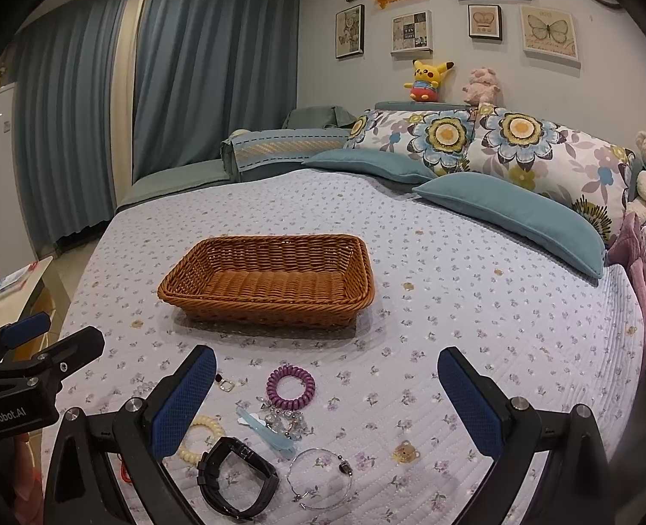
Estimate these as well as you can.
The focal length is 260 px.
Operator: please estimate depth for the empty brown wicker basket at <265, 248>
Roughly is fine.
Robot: about 449 millimeters
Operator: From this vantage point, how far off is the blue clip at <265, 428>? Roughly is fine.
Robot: about 207 millimeters
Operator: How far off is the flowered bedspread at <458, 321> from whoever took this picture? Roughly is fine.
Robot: about 334 millimeters
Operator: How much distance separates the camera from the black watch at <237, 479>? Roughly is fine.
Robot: about 155 millimeters
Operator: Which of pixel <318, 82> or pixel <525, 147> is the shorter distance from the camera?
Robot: pixel <525, 147>
